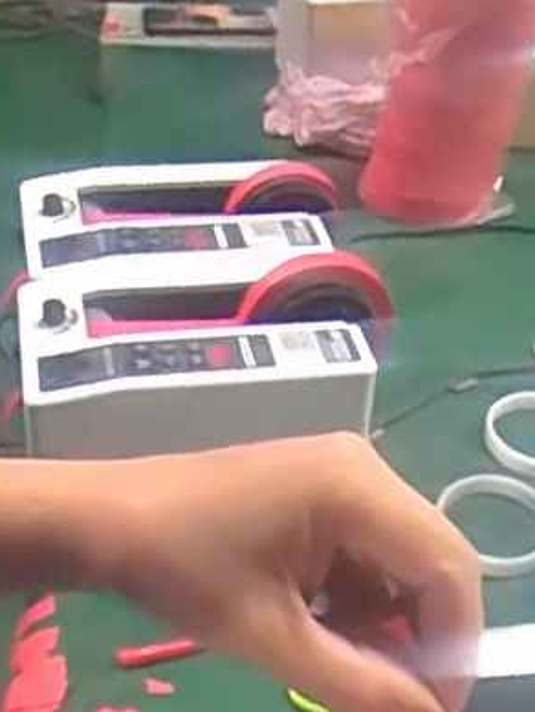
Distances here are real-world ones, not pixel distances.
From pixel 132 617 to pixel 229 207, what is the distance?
30.4 centimetres

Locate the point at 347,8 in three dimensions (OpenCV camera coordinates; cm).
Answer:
(9.4, -40.4, 128.5)

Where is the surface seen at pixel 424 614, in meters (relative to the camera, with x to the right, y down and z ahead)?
(0.039, 0.063, 0.264)

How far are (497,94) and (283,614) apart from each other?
32.03 inches

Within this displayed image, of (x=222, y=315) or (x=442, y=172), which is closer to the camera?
(x=222, y=315)

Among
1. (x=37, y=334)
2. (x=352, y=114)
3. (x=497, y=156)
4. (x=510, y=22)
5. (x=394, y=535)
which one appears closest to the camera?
(x=394, y=535)

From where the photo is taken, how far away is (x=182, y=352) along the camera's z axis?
0.659 metres

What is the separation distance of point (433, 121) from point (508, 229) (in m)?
0.163

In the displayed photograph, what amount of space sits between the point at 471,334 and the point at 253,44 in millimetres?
522

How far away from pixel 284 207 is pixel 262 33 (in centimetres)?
69.7

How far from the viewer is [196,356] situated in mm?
659

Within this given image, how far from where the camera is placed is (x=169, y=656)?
2.111ft

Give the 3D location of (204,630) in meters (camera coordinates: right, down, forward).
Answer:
(-0.015, 0.068, 0.267)

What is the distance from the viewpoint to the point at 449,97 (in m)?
0.987

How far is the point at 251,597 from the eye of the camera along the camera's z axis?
25.6cm

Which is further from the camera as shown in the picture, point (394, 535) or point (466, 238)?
point (466, 238)

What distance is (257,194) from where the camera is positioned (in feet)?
2.621

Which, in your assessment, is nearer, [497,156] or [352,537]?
[352,537]

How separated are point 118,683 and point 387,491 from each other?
424mm

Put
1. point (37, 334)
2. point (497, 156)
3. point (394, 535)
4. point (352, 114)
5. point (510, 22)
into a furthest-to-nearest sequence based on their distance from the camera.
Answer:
point (352, 114) > point (497, 156) > point (510, 22) > point (37, 334) > point (394, 535)

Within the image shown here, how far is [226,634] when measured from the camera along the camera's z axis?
10.24 inches

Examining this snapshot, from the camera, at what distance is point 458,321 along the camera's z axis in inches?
47.64

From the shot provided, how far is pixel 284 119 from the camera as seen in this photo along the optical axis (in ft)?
3.903
